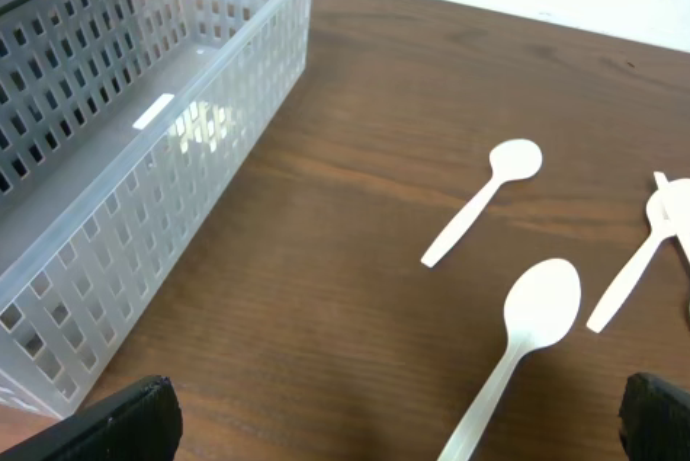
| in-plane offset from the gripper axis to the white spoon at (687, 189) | 22 cm right; 4 cm down |
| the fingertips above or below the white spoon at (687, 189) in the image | below |
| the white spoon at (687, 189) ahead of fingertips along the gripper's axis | 27 cm |
